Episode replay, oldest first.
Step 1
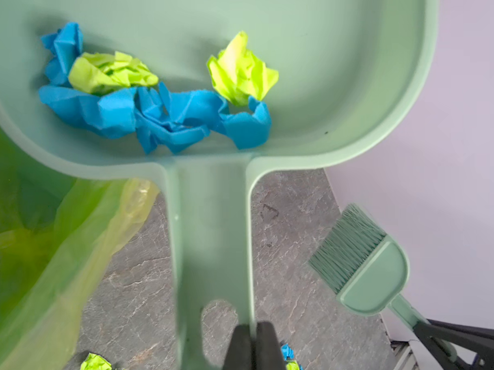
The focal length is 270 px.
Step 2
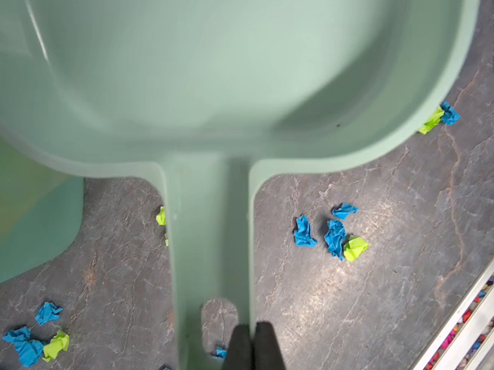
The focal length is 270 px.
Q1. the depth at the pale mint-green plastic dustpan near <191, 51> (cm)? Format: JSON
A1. {"value_cm": 10.2}

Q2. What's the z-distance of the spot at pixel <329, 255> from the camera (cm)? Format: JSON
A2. {"value_cm": 31.4}

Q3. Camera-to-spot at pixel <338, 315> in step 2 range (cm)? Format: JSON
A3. {"value_cm": 31.4}

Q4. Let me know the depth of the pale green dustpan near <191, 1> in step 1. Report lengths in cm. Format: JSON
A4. {"value_cm": 11.0}

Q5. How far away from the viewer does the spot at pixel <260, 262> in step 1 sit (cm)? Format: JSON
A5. {"value_cm": 50.5}

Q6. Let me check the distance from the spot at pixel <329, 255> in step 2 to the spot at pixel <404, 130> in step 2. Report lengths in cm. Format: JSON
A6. {"value_cm": 26.2}

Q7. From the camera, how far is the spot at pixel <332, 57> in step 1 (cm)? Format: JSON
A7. {"value_cm": 11.1}

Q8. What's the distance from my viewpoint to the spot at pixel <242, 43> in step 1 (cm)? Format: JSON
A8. {"value_cm": 10.8}

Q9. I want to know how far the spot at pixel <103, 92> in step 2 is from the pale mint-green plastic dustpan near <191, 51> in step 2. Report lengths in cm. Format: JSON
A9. {"value_cm": 4.0}

